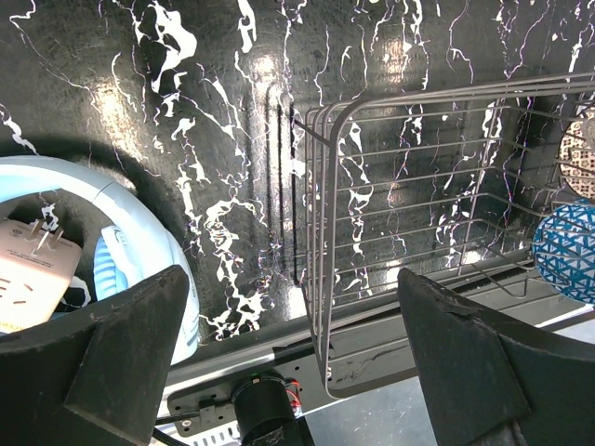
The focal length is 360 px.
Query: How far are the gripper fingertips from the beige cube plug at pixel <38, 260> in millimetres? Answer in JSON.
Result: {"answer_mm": 205}
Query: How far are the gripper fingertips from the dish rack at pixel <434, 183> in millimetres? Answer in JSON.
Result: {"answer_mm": 290}
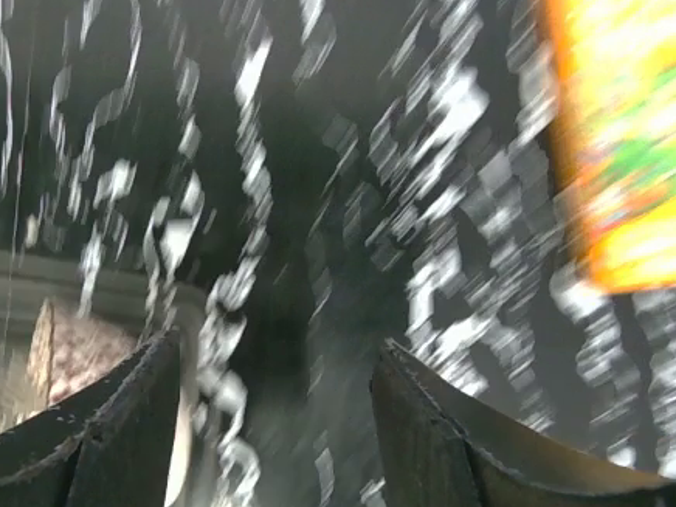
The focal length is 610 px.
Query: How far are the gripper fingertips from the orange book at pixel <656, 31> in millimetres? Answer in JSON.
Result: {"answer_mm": 356}
